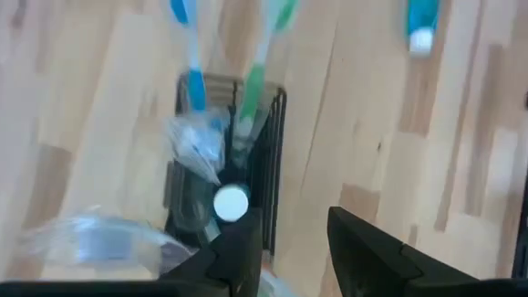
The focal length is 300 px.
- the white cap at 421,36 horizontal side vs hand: right
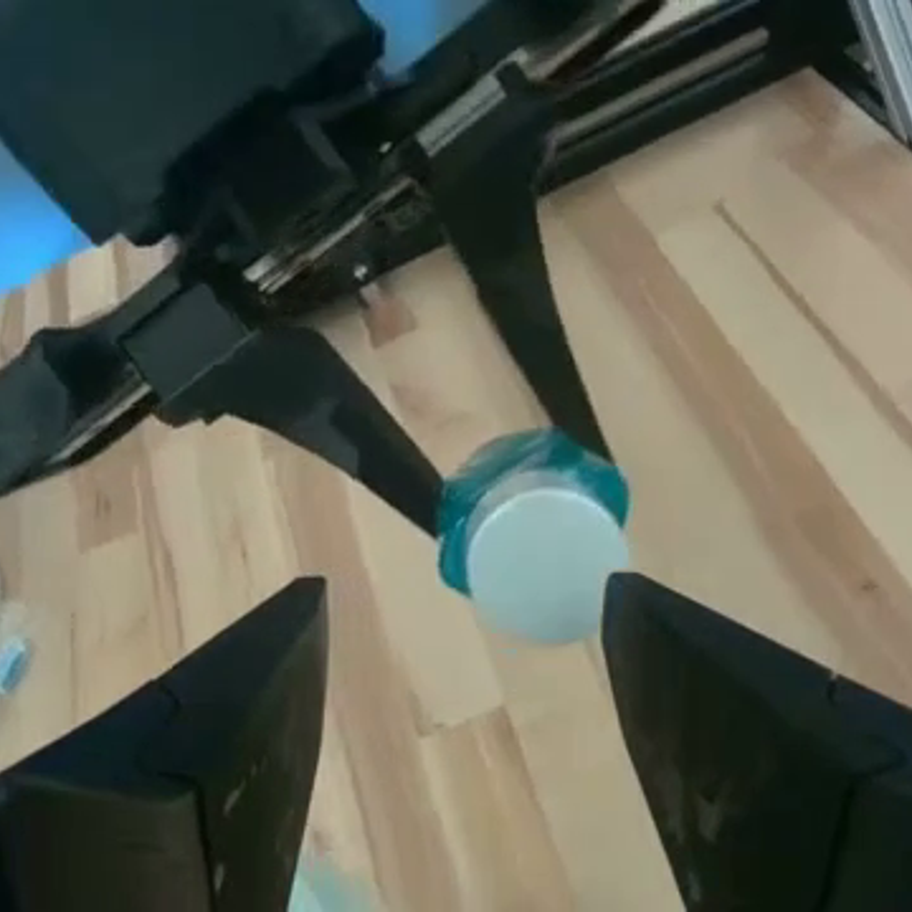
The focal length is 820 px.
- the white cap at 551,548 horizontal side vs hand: right
